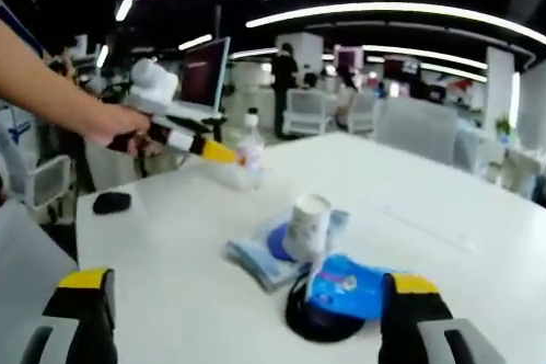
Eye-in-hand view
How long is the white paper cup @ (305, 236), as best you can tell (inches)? 4.0 in
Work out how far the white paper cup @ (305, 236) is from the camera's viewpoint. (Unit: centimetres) 30.6 cm
